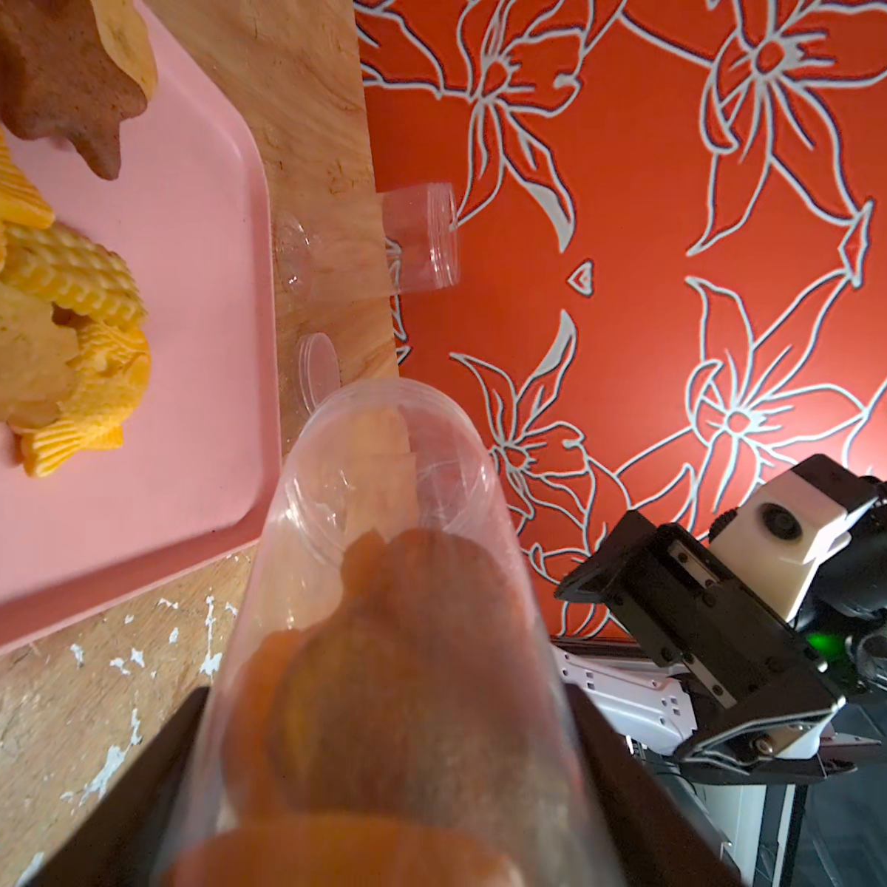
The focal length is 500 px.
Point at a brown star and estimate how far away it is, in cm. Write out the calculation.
Pixel: (71, 97)
Edges: (4, 90), (143, 90)
Size in pixels = 143 - 4 = 139 px
True size: about 4.5 cm
Distance from the camera = focal length * true size / size in pixels = 500 * 4.5 / 139 = 16.2 cm
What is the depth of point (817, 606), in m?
0.331
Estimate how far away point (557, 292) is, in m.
0.693
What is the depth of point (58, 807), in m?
0.162
